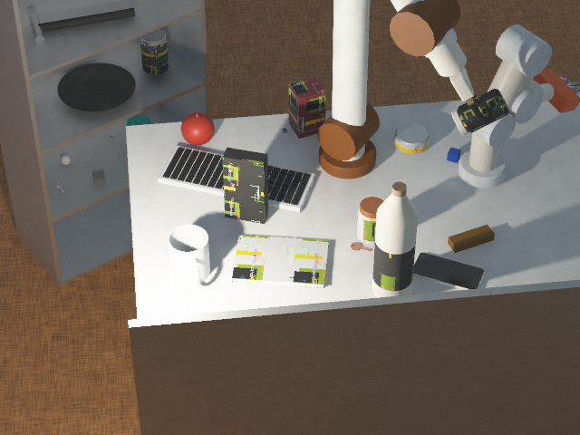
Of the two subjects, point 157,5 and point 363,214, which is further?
point 157,5

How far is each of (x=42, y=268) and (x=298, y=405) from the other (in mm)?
1743

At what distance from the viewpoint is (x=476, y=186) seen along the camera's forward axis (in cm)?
341.6

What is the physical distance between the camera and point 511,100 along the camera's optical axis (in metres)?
3.29

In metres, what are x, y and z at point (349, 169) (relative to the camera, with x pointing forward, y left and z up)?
(3.420, -0.143, 0.116)

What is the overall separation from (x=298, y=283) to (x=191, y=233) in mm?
265

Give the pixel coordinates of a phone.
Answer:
(448, 272)

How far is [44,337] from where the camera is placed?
4.32 meters

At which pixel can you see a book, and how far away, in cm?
[280, 261], 322.6 cm

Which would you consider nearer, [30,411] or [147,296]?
[147,296]

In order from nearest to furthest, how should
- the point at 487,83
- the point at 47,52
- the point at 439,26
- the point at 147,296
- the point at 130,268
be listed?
the point at 439,26
the point at 147,296
the point at 47,52
the point at 130,268
the point at 487,83

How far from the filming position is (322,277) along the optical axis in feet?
10.46

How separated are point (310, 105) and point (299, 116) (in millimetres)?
38

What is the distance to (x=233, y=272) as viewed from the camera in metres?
3.20

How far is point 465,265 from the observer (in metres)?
3.22

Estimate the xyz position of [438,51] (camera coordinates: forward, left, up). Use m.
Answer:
(2.988, -0.311, 0.349)

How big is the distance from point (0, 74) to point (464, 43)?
6.567ft

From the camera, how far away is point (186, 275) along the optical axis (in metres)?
3.17

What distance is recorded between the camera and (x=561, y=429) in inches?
125.17
